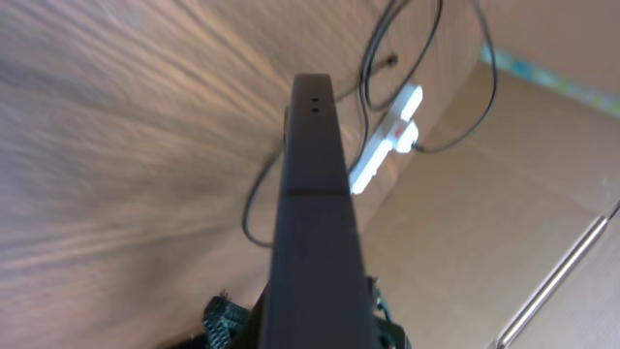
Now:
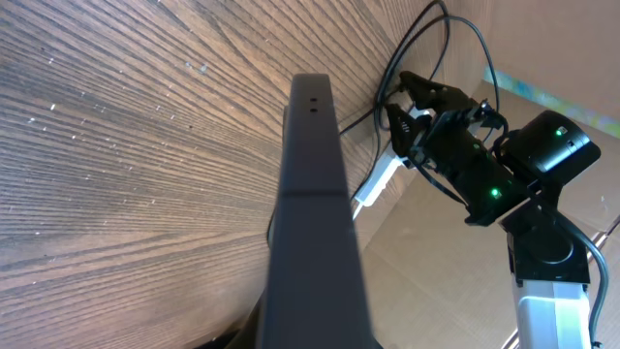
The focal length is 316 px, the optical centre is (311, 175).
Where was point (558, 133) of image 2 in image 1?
moved
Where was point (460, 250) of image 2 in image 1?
[456, 238]
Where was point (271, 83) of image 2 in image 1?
[230, 48]
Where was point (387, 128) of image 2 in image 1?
[375, 108]
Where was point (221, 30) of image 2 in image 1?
out of view
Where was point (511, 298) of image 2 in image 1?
[508, 286]
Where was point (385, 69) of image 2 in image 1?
[369, 39]
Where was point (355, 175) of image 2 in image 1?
hidden
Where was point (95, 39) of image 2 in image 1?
out of view
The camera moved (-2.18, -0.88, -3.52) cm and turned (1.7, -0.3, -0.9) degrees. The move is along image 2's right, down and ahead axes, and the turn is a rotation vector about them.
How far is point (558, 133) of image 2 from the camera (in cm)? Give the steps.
Match in image 1: it moved, so can't triangulate
Depth ≈ 32.0 cm
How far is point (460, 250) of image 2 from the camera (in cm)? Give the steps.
Match in image 1: (456, 238)
Lens distortion: small
With the camera's turn undone = (456, 238) rotated by (-1.7, 0.3, 0.9) degrees = (458, 250)
Disparity in x = 458 − 460 = -2 px, too small to triangulate
Depth ≈ 87.5 cm
